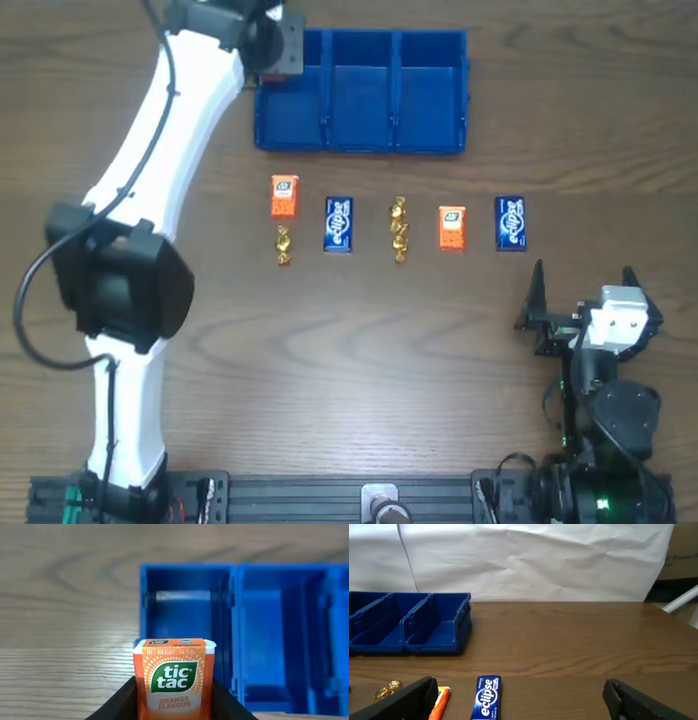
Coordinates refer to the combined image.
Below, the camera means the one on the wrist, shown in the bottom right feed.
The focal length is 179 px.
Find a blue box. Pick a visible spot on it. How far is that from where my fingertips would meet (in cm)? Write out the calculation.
Where the fingertips would meet: pixel (523, 678), depth ≈ 9.9 cm
Blue box: pixel (485, 697), depth ≈ 25.8 cm
Ahead = object depth - fingertip depth = 25.8 - 9.9 = 15.9 cm
Right of the fingertips ≈ -5.4 cm
Down from the fingertips ≈ 7.7 cm
Distance = √(ahead² + right² + down²) = √(15.9² + (-5.4)² + 7.7²) = 18.5 cm
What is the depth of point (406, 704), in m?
0.07
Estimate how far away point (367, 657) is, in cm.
35.6
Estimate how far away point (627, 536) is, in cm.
53.8
